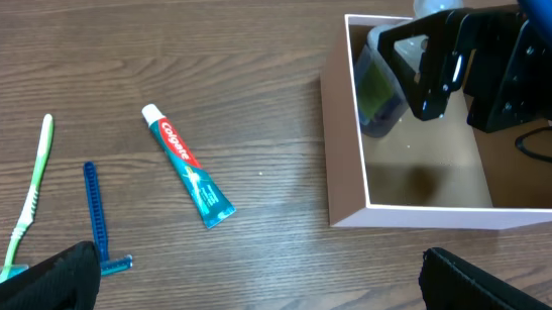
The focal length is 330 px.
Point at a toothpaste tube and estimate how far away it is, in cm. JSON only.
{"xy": [215, 207], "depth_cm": 32.2}
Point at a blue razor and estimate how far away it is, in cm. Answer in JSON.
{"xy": [110, 267], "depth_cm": 30.0}
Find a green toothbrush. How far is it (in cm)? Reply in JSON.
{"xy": [26, 216], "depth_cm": 31.3}
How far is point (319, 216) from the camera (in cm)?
33.7
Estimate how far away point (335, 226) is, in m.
0.33
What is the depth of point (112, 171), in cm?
34.1
